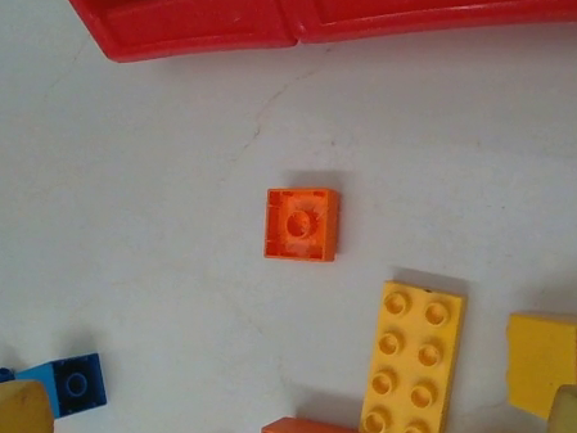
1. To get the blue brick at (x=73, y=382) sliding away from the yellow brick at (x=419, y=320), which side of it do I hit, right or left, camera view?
right
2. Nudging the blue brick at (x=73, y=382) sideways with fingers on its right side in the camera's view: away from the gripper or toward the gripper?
away from the gripper
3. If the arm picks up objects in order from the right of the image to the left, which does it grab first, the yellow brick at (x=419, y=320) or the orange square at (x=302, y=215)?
the yellow brick
